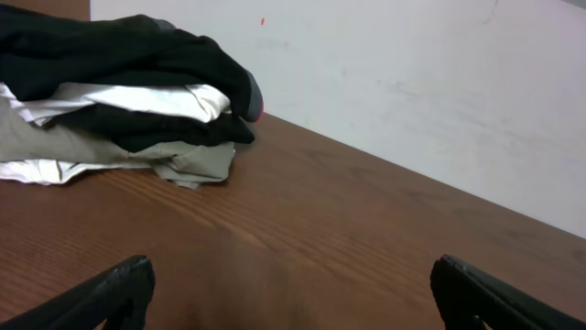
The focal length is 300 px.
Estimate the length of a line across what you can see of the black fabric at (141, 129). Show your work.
Real size ≈ 23.5 cm
Endpoints: (55, 123), (254, 138)
Size in pixels = √((254 − 55)² + (138 − 123)²) = 200 px
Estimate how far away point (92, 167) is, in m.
0.323
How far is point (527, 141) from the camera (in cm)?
55.3
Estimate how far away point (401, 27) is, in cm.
51.2
